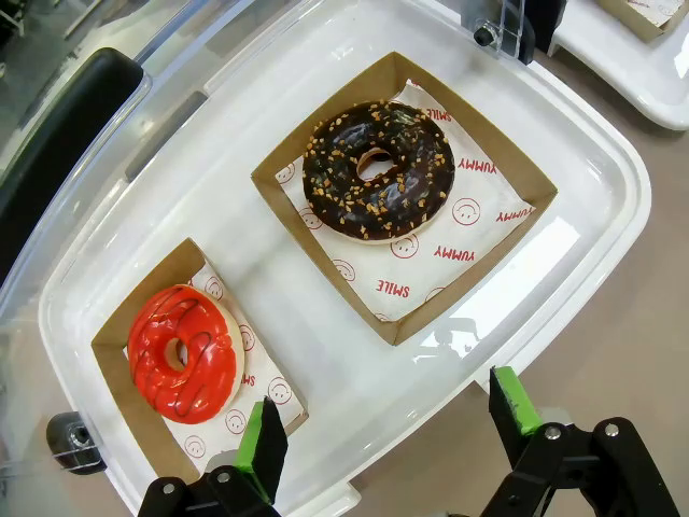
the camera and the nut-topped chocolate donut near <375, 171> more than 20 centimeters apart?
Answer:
yes
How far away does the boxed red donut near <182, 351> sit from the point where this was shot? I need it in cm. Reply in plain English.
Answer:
Roughly 25 centimeters from the viewpoint.
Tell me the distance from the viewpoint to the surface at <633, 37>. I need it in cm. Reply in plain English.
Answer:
I'd estimate 22 centimeters.
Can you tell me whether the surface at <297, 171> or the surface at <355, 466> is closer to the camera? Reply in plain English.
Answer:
Looks like the surface at <355, 466>.
